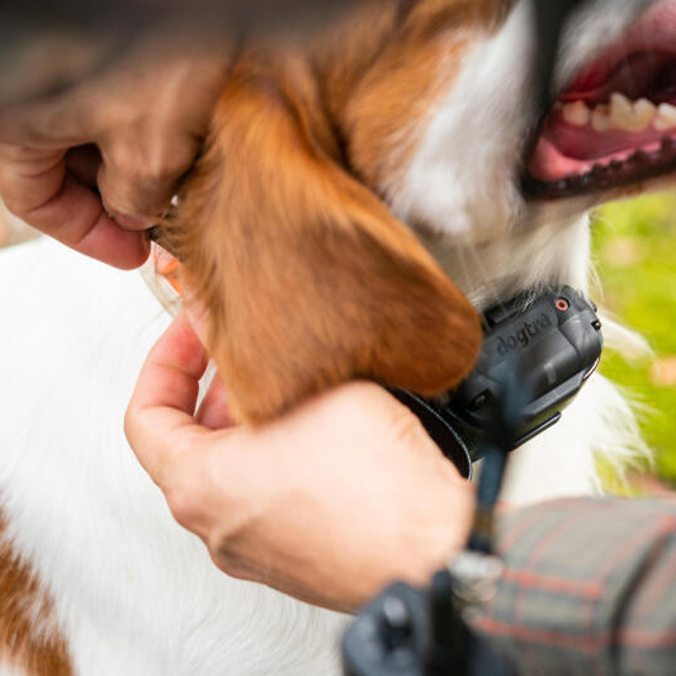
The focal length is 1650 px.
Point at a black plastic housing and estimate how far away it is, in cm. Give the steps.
Location: (532, 358)
Opposite edges: (471, 425), (587, 299)
Size in pixels = sqrt((587 - 471)^2 + (425 - 299)^2) = 171 px
True size ≈ 6.0 cm
Depth = focal length * true size / size in pixels = 1650 * 6.0 / 171 = 57.9 cm
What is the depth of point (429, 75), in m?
0.528
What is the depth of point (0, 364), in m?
0.634
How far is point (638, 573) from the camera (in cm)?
43.6
